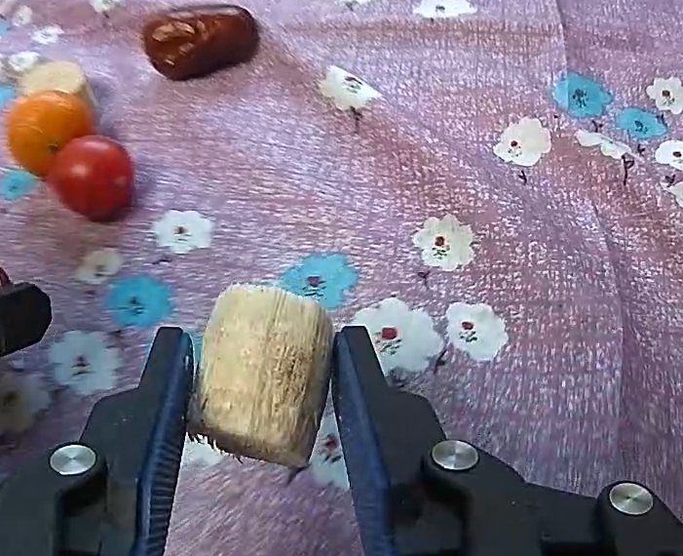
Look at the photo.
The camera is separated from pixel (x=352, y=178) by 20.4 centimetres.
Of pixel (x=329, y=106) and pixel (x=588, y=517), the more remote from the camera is pixel (x=329, y=106).
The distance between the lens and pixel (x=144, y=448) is 8.3 centimetres.
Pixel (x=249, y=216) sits 20.2 centimetres from the camera.
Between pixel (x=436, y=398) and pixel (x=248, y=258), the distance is 7.5 centimetres.
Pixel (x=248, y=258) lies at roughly 19.2 centimetres from the camera.
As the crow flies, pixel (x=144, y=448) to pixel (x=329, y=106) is 16.5 centimetres.
